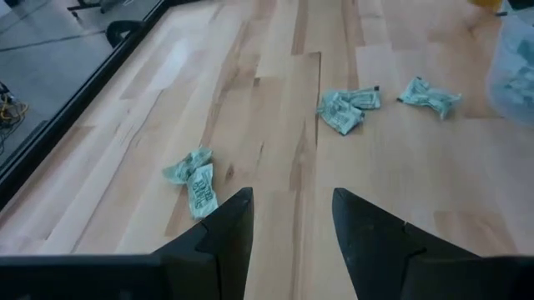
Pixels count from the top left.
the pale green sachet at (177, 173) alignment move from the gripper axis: Left 10.1 centimeters; down 5.5 centimeters
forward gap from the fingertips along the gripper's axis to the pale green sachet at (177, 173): 14.7 centimeters
